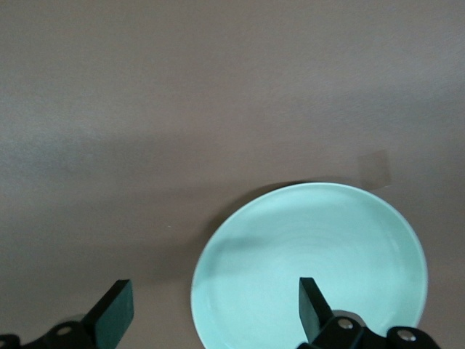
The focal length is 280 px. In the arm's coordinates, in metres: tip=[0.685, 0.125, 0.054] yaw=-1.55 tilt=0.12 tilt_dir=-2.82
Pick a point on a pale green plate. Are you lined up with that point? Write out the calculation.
Pale green plate: at (312, 270)
Where the gripper would land: (218, 244)
Offset right in the picture ≈ 0.075 m
Offset up in the picture ≈ -0.028 m
Picture right, in the arm's axes = (cos(yaw), sin(yaw)) = (cos(-1.55), sin(-1.55)) = (0.021, -1.000)
Picture up, in the arm's axes = (-sin(yaw), cos(yaw)) = (1.000, 0.021)
Move = offset right * picture right + offset up * picture up = 0.075 * (0.021, -1.000) + (-0.028) * (1.000, 0.021) = (-0.026, -0.076) m
Goal = tip + move = (0.685, 0.125) + (-0.026, -0.076) = (0.659, 0.049) m
Length of the move = sqrt((-0.026)^2 + (-0.076)^2) = 0.080 m
Lined up (within 0.02 m)? 0.080 >= 0.02, so no
